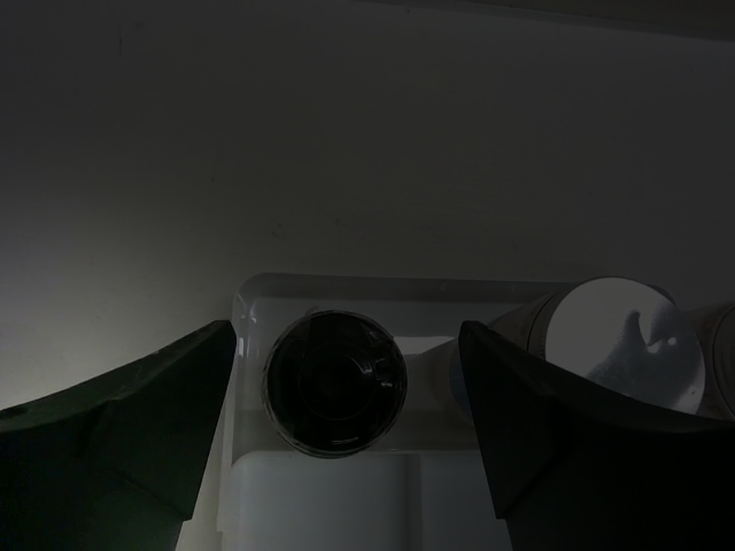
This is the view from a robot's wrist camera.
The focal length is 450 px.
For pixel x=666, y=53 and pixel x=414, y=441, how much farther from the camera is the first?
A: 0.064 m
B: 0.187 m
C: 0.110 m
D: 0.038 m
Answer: C
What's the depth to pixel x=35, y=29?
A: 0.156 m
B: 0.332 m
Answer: B
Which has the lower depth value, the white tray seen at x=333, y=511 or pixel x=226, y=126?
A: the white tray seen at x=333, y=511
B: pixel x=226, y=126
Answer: A
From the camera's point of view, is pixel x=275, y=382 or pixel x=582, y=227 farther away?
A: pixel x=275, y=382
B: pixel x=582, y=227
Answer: B
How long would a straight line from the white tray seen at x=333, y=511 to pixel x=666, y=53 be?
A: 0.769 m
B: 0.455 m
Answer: B
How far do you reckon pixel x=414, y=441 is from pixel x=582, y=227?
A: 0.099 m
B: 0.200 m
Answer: B
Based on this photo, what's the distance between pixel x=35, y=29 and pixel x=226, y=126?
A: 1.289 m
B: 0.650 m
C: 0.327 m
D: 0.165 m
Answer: D
